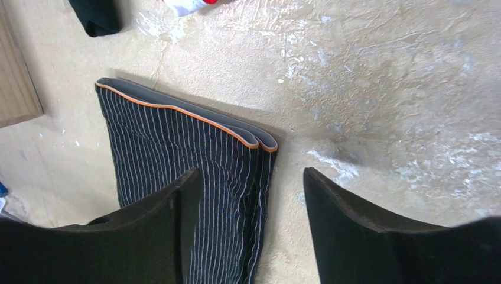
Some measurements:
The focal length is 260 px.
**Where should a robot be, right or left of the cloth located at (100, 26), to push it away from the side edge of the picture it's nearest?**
left

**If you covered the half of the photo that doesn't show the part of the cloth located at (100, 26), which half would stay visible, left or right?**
left

